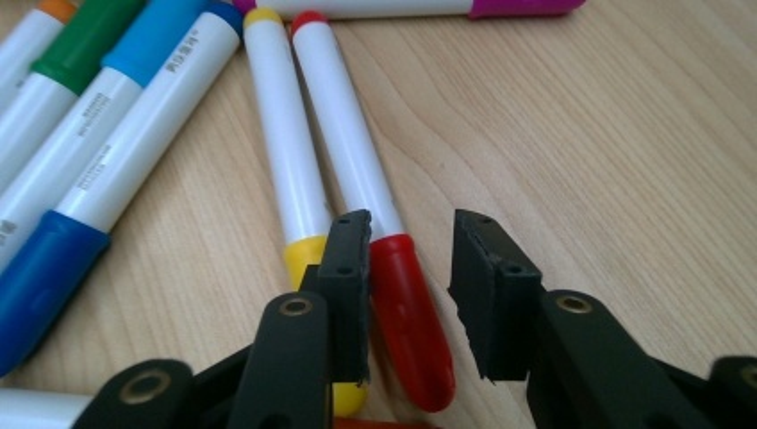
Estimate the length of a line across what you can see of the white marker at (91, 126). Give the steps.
Physical span ~ 1.3 cm
Endpoints: (70, 110), (104, 137)
Span in pixels = sqrt((104 - 70)**2 + (137 - 110)**2) = 43 px
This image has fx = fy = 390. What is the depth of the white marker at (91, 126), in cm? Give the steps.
Distance = focal length * physical span / span in pixels = 390 * 1.3 / 43 = 11.8 cm
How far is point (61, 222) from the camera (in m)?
0.109
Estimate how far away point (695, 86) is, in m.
0.150
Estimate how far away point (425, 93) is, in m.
0.144
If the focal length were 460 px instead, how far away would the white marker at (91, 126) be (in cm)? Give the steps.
Distance = focal length * physical span / span in pixels = 460 * 1.3 / 43 = 13.9 cm
